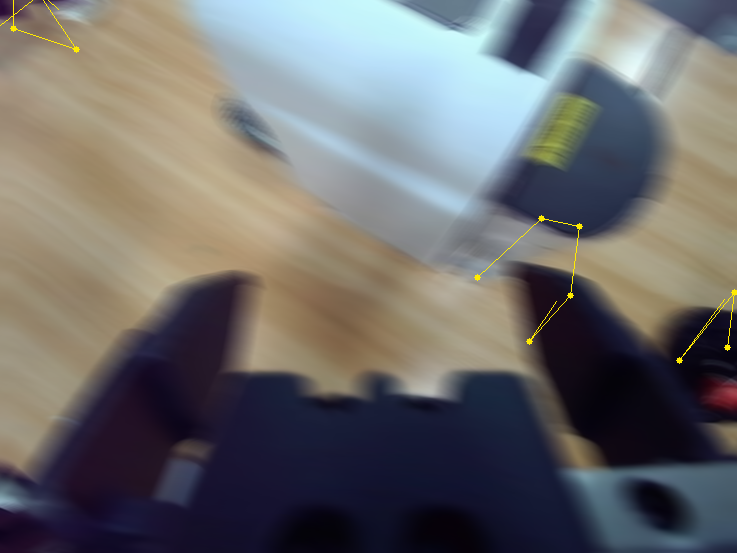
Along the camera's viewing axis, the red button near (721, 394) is 11.5 inches out.
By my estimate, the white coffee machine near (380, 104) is 6.6 inches from the camera.
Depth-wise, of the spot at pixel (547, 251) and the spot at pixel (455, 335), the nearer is the spot at pixel (547, 251).
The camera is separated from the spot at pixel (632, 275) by 13.6 inches.
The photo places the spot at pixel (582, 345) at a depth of 3.4 inches.
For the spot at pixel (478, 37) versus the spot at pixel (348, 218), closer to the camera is the spot at pixel (478, 37).
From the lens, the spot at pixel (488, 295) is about 13.4 inches away.
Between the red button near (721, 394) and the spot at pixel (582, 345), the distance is 13.1 inches.
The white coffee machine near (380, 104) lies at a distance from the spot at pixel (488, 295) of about 8.9 inches.
